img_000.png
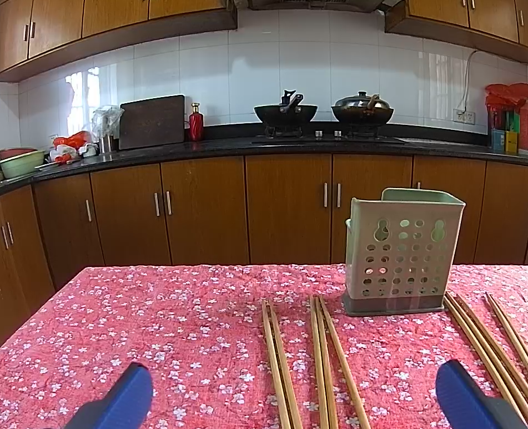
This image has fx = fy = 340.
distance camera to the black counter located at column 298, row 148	147 centimetres
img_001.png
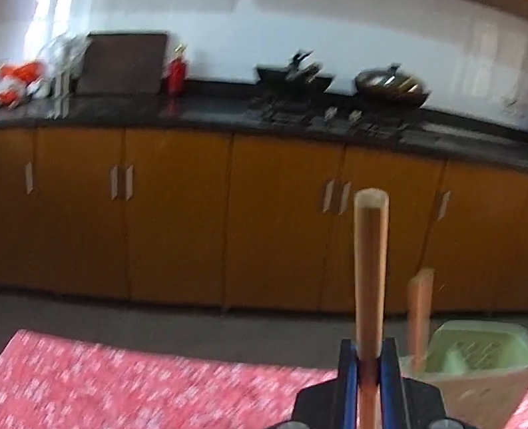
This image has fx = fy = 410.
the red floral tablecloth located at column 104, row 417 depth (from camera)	37 centimetres
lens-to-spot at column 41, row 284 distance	155 centimetres
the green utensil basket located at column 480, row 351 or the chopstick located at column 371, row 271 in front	the chopstick
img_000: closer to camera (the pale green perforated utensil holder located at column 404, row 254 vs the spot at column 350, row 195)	the pale green perforated utensil holder located at column 404, row 254
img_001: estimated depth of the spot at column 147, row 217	145 centimetres
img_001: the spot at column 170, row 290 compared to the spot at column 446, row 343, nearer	the spot at column 446, row 343
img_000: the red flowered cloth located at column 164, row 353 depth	33 centimetres
